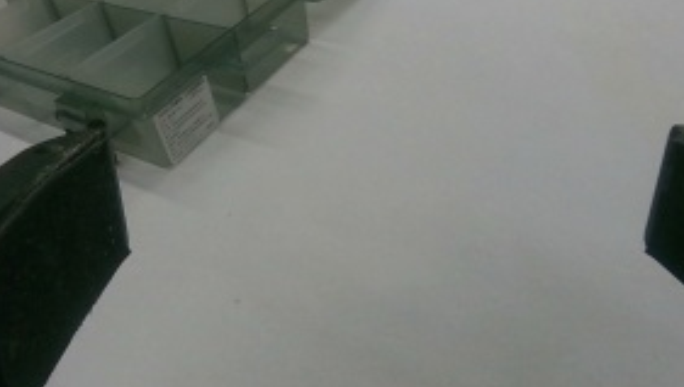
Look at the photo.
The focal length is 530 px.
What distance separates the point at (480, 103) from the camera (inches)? ~10.2in
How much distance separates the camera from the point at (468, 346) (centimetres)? ~17.4cm
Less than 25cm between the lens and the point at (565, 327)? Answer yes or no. yes
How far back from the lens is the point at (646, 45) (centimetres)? ~27.1cm
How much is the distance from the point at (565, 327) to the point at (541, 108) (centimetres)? ~11.6cm
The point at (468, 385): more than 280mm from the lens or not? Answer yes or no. no
